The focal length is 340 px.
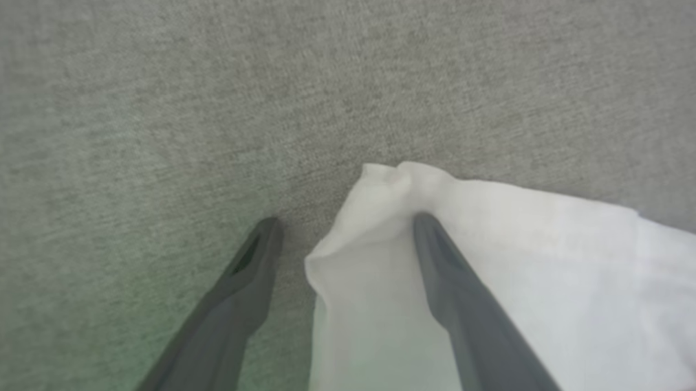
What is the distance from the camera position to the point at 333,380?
9.5cm

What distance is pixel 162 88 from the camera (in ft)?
0.295

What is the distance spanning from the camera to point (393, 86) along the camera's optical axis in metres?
0.095

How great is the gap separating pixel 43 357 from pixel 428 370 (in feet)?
0.339

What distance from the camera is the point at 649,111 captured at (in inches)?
4.00

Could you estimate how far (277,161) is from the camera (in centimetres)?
9.2

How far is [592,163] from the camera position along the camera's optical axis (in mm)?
99

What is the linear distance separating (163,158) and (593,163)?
124 mm

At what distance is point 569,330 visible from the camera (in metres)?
0.103

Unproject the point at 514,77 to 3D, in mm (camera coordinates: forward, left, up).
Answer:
(98, -49, 35)

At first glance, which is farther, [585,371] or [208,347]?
[585,371]

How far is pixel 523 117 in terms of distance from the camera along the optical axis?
0.098m

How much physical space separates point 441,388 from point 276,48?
108 millimetres

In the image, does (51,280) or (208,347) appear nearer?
(208,347)

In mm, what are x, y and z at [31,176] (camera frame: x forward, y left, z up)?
(87, 80, 5)

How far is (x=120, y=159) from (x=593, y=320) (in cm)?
14.7

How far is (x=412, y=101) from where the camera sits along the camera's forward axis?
0.095 meters

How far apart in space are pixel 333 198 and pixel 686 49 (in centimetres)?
12.7

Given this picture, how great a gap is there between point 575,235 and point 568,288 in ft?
0.057

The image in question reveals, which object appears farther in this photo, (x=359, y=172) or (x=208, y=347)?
(x=359, y=172)

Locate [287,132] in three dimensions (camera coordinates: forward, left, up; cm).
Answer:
(9.2, 1.6, 1.7)
